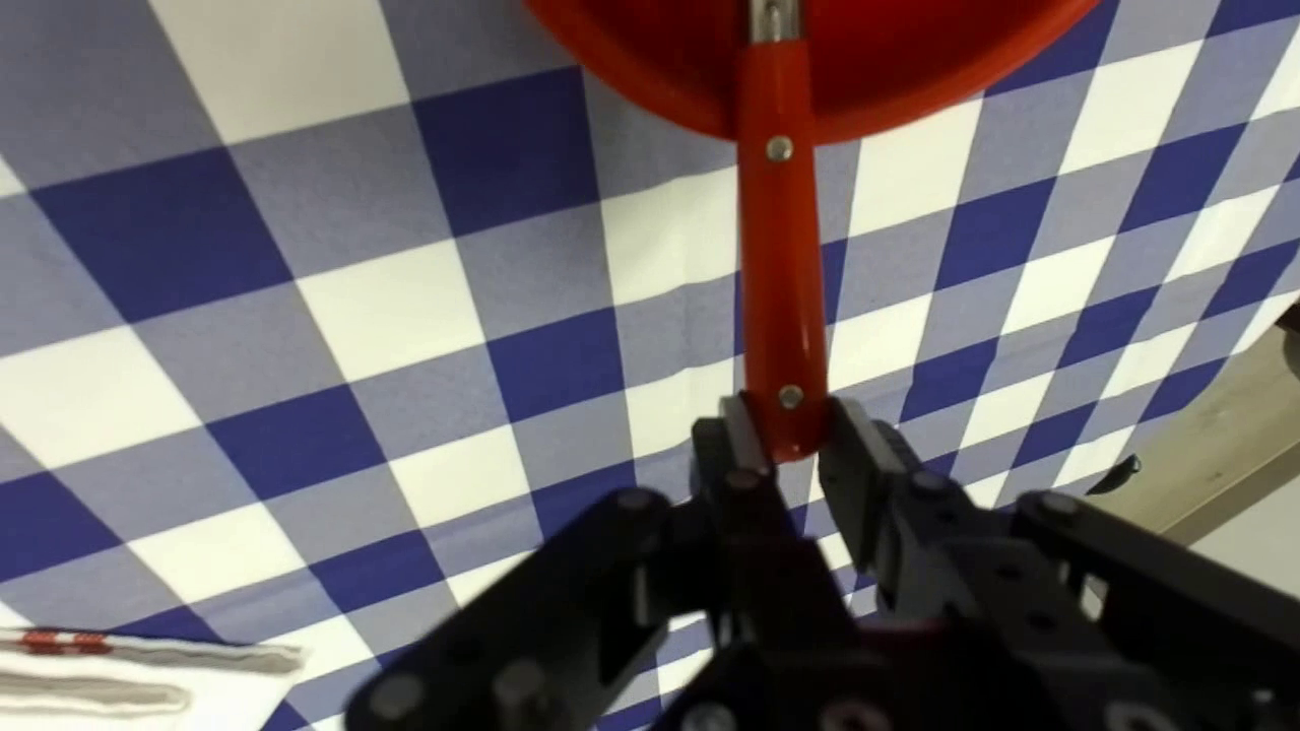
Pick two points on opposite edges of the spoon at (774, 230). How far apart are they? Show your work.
Actual size ≈ 1.7 cm
Endpoints: (738, 232), (819, 228)
Size in pixels = sqrt((819 - 738)^2 + (232 - 228)^2) = 81 px
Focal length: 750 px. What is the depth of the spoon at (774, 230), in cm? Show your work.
Distance = focal length * actual size / size in pixels = 750 * 1.7 / 81 = 15.7 cm
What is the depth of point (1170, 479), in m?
2.42
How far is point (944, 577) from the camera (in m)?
0.10
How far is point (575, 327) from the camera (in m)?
0.25
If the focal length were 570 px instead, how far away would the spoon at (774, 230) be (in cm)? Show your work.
Distance = focal length * actual size / size in pixels = 570 * 1.7 / 81 = 12.0 cm
